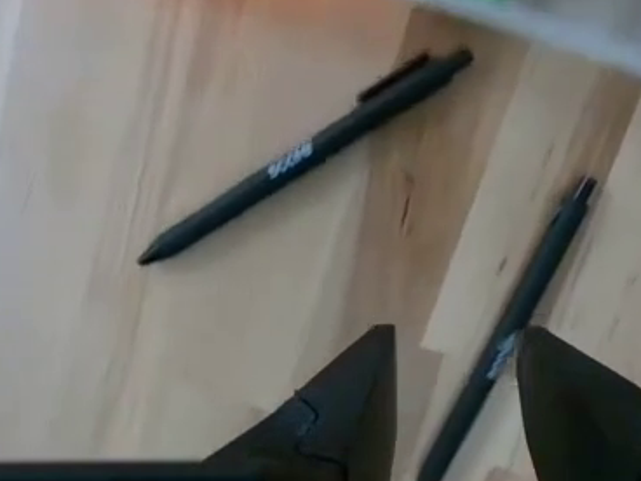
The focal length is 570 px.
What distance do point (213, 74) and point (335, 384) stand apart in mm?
166

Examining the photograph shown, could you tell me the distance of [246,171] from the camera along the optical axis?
8.73 inches

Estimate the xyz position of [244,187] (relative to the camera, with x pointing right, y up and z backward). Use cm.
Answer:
(-2.7, 1.9, -21.6)

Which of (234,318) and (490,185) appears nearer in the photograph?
(490,185)

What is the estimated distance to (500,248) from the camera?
0.21 meters

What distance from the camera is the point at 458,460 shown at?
0.733 ft

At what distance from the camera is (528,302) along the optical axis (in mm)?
203

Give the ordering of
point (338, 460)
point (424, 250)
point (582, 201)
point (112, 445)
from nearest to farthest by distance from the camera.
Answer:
point (338, 460)
point (582, 201)
point (424, 250)
point (112, 445)

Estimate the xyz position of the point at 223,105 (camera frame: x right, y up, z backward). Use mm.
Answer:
(-35, 50, -219)

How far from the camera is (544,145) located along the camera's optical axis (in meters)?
0.20

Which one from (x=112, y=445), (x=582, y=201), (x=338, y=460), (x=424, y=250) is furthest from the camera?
(x=112, y=445)

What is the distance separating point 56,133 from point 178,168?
4.8 centimetres

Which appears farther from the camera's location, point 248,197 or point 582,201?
point 248,197

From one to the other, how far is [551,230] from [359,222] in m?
0.07

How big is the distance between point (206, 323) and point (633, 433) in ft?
0.63

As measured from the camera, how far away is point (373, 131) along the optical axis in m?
0.21

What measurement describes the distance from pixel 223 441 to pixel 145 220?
9.6 cm

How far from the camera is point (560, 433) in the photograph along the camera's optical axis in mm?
78

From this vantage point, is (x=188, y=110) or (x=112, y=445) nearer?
(x=188, y=110)

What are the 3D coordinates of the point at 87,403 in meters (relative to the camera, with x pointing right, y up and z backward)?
(-0.095, -0.068, -0.250)

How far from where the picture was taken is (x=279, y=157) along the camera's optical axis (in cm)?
21.9

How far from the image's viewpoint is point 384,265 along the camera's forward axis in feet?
0.71

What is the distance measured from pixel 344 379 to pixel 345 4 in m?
0.16
